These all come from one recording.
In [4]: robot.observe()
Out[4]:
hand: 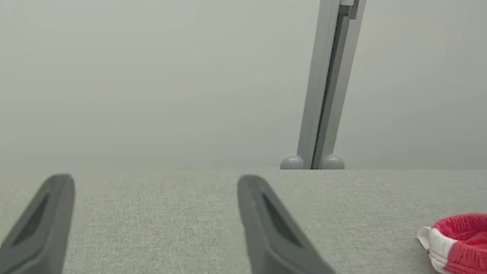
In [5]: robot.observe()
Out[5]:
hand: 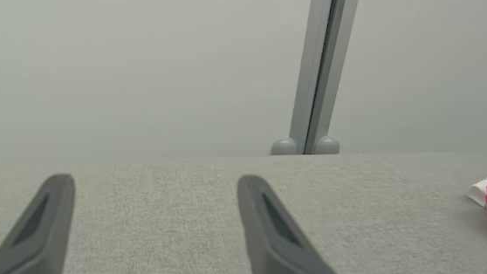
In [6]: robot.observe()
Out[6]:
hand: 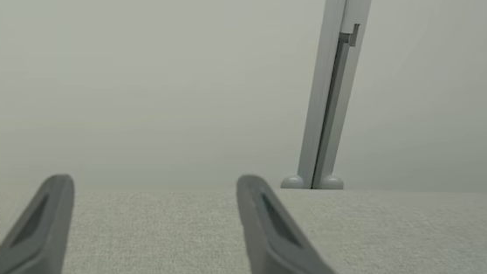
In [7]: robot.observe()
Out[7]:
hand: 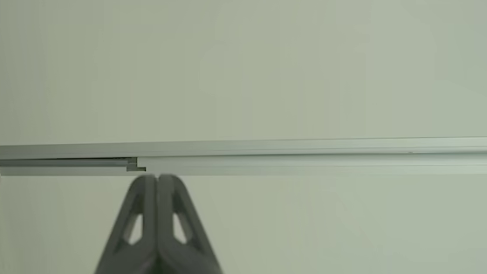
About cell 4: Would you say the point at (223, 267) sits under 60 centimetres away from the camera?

yes

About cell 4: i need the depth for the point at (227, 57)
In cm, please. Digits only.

67.8

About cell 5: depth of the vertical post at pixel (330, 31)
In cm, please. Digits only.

66.2

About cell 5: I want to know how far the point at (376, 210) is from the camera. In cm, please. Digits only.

31.3

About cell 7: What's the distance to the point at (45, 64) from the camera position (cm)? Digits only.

63.7

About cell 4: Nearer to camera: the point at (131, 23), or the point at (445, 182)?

point at (445, 182)

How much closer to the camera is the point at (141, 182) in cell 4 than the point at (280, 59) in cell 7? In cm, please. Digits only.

30.2

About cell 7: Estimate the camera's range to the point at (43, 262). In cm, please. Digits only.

79.0

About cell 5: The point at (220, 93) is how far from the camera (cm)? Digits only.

65.7

